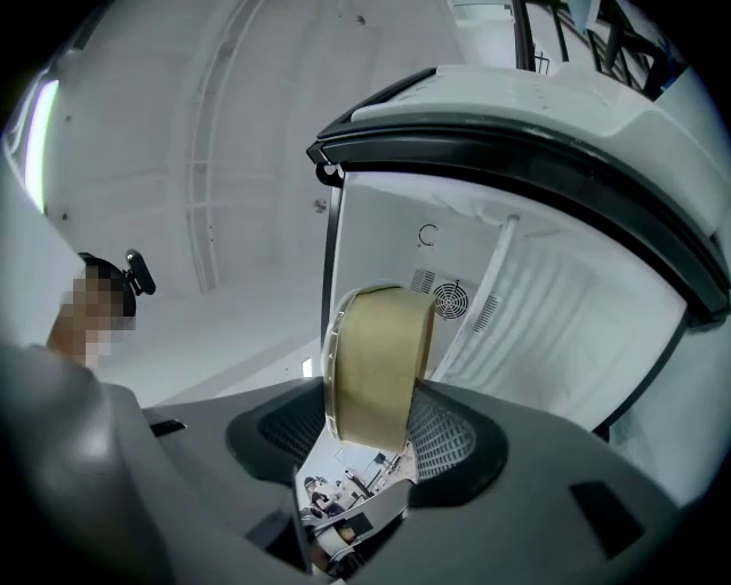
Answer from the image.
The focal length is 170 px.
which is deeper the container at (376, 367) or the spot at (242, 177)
the spot at (242, 177)
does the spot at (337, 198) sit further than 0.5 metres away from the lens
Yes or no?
no
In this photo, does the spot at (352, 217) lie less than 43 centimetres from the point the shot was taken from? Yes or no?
yes
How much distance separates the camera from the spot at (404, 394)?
roughly 7.9 centimetres
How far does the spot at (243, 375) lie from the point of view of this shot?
roughly 122.8 centimetres
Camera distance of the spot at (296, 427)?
roughly 6.4 centimetres
